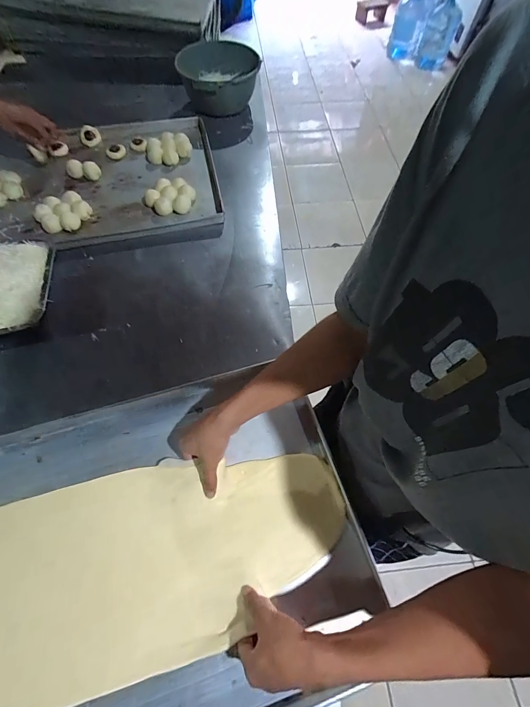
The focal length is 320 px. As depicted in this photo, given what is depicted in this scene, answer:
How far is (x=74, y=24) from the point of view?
3.589 ft

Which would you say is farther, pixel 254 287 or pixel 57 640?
pixel 254 287

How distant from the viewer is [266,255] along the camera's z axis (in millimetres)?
753

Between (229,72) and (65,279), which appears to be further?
(229,72)

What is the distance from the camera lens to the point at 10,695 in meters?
0.388

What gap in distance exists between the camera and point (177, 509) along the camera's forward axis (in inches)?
19.31

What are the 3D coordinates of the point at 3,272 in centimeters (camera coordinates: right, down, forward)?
(-51.9, -16.0, 63.1)

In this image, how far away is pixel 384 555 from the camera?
1.919 feet

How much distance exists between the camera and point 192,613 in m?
0.434

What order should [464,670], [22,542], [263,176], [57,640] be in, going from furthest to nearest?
[263,176] → [22,542] → [57,640] → [464,670]

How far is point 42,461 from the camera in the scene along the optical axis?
0.525m

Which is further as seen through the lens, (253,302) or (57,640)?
(253,302)

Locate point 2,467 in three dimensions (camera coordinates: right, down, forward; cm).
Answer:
(-43.0, 18.6, 52.0)

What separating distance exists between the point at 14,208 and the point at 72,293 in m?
0.354

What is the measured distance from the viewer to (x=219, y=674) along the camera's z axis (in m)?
0.407

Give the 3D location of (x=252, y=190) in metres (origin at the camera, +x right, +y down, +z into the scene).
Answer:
(-0.034, -0.431, 0.840)

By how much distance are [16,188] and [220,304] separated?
634mm

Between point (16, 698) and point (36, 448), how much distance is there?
310 mm

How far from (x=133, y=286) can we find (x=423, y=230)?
0.591m

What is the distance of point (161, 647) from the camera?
41.6 cm

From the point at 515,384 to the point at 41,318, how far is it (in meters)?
0.721

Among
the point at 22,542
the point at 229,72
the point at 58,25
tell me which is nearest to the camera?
the point at 22,542

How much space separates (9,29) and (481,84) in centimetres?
183.5
